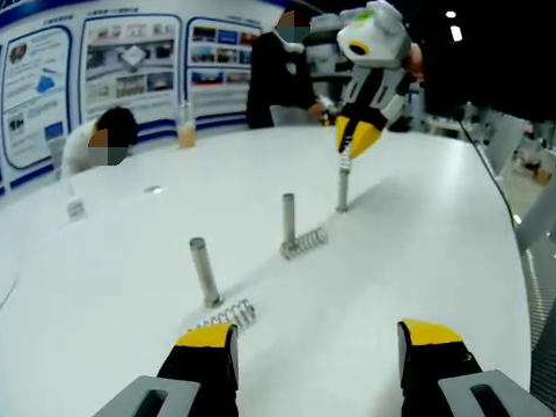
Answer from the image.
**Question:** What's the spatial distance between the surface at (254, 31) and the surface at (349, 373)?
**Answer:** approx. 301.6 cm

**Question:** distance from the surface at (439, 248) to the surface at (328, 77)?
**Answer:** approx. 262.7 cm

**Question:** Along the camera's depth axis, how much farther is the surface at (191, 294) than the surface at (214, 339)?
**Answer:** approx. 10.2 cm

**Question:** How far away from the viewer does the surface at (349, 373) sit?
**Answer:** approx. 12.0 cm

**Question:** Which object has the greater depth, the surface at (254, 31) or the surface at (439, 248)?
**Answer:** the surface at (254, 31)

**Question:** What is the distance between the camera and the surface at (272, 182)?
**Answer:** approx. 45.4 cm

